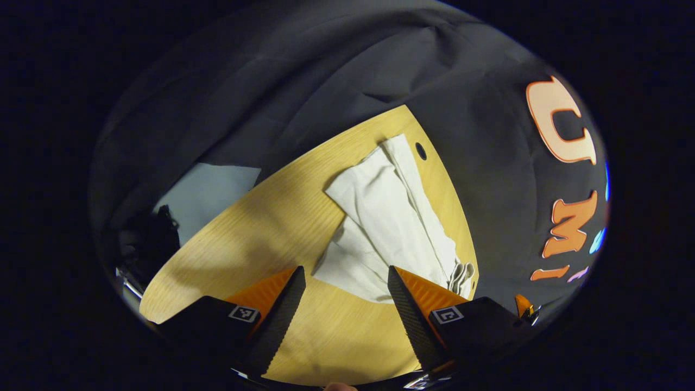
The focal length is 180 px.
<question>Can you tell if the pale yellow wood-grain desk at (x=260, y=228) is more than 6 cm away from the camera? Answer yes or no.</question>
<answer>Yes.</answer>
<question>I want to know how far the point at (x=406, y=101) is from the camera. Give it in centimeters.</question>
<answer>I'd say 45.3 cm.</answer>
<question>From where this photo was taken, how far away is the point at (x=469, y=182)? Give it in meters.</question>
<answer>I'd estimate 0.516 m.</answer>
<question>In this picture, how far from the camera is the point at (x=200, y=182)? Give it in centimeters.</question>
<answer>I'd say 57.2 cm.</answer>
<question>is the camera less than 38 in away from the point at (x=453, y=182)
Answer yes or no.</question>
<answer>Yes.</answer>
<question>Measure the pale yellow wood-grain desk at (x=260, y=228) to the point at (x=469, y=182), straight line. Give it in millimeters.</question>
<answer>Looks like 649 mm.</answer>
